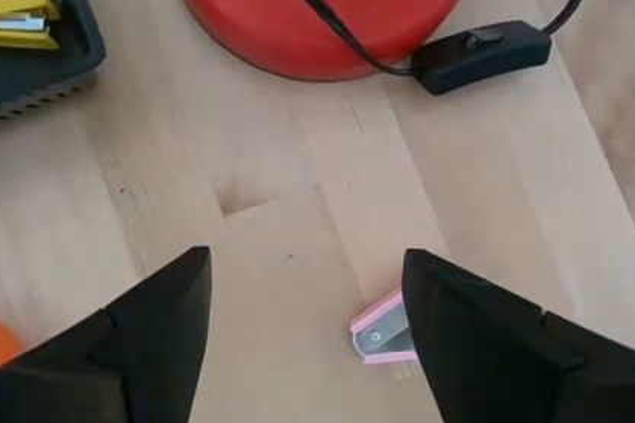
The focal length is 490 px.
Which half of the photo could you skip when looking for the yellow stapler, right or left? right
Is the left half of the image free of the yellow stapler? no
